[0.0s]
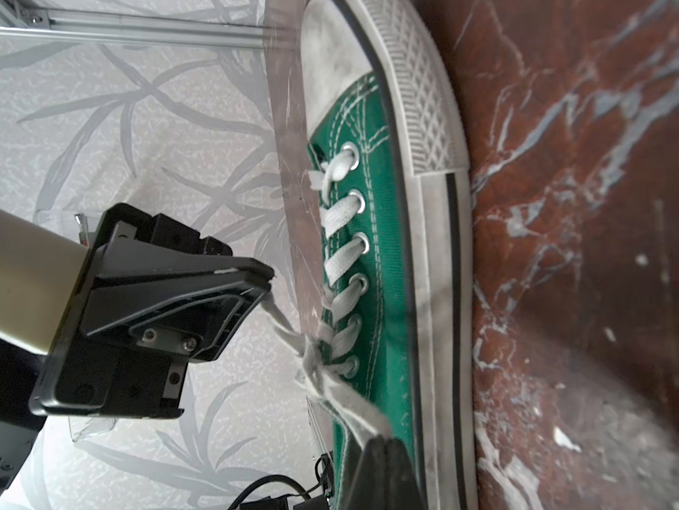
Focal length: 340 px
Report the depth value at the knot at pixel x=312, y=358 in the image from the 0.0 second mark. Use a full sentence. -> Measured from the camera, the knot at pixel x=312, y=358 in the image from the 0.0 second mark is 14.6 cm away.
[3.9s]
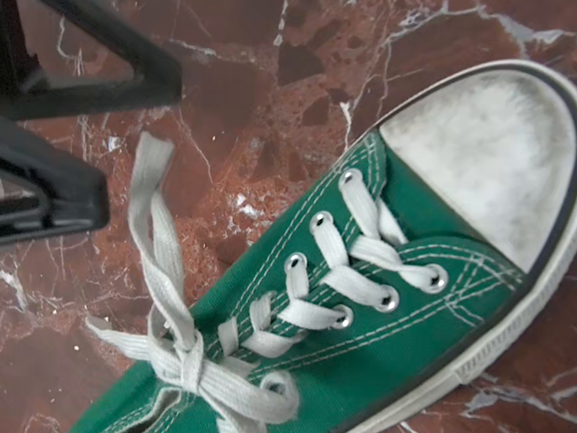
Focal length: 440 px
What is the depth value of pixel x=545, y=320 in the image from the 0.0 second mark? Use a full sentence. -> Measured from the camera, pixel x=545, y=320 in the image from the 0.0 second mark is 9.1 cm away.
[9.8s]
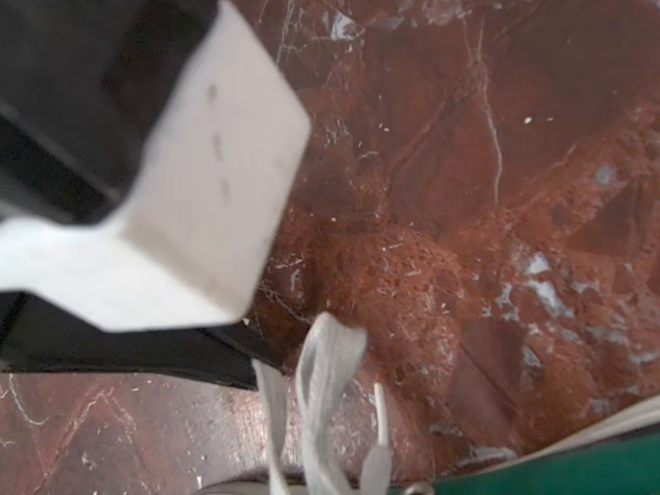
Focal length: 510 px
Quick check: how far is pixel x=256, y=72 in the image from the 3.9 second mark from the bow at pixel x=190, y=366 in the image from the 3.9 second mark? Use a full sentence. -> The Euclidean distance from pixel x=256, y=72 in the image from the 3.9 second mark to the bow at pixel x=190, y=366 in the image from the 3.9 second mark measures 17.1 cm.
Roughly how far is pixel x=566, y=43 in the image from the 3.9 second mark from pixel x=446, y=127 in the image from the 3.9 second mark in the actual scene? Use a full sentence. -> A straight line from pixel x=566, y=43 in the image from the 3.9 second mark to pixel x=446, y=127 in the image from the 3.9 second mark would be 8.0 cm long.
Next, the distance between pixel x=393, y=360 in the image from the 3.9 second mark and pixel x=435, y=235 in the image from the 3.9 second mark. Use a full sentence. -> From pixel x=393, y=360 in the image from the 3.9 second mark to pixel x=435, y=235 in the image from the 3.9 second mark it is 4.3 cm.
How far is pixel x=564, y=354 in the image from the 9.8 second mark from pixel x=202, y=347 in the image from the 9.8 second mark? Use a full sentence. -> Measured point to point, pixel x=564, y=354 in the image from the 9.8 second mark and pixel x=202, y=347 in the image from the 9.8 second mark are 10.1 cm apart.
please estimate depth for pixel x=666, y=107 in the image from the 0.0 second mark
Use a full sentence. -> Pixel x=666, y=107 in the image from the 0.0 second mark has a depth from the camera of 5.7 cm.
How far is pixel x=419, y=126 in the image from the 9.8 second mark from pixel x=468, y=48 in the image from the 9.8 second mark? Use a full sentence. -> As the crow flies, pixel x=419, y=126 in the image from the 9.8 second mark to pixel x=468, y=48 in the image from the 9.8 second mark is 2.9 cm.
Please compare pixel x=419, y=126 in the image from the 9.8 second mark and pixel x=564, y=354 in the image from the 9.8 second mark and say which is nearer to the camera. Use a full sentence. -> Of pixel x=419, y=126 in the image from the 9.8 second mark and pixel x=564, y=354 in the image from the 9.8 second mark, the camera is closer to pixel x=564, y=354 in the image from the 9.8 second mark.
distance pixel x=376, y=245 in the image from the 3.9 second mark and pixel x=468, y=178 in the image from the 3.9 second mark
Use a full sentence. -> Pixel x=376, y=245 in the image from the 3.9 second mark and pixel x=468, y=178 in the image from the 3.9 second mark sit about 3.6 cm from each other.
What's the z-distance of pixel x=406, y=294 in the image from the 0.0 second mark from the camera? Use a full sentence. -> Pixel x=406, y=294 in the image from the 0.0 second mark lies at roughly 12.1 cm from the camera.
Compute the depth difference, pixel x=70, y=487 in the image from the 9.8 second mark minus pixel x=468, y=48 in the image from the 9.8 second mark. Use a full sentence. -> Measured from the camera, pixel x=70, y=487 in the image from the 9.8 second mark sits behind pixel x=468, y=48 in the image from the 9.8 second mark by 4.0 cm.
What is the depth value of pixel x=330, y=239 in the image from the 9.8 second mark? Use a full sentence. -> The range from the camera to pixel x=330, y=239 in the image from the 9.8 second mark is 18.0 cm.
